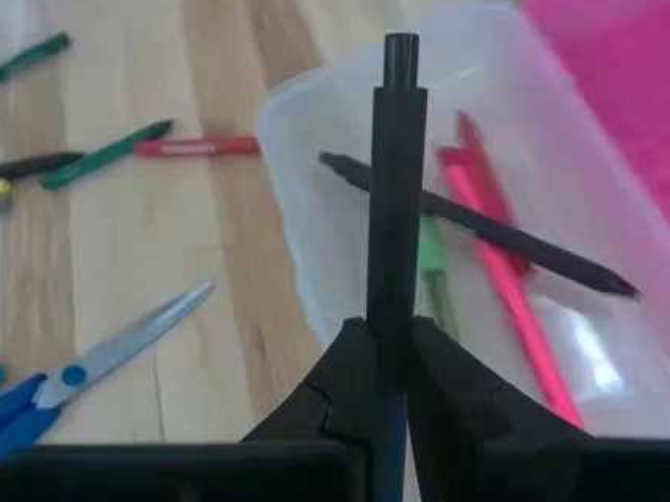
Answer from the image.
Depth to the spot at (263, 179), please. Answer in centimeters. about 27.2 cm
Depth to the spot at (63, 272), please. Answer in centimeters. about 27.9 cm
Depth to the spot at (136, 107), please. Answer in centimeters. about 31.3 cm
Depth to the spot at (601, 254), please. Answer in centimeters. about 21.1 cm
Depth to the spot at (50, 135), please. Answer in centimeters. about 32.1 cm
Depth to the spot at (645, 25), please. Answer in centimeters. about 25.0 cm
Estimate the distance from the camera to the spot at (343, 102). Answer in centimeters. about 25.6 cm
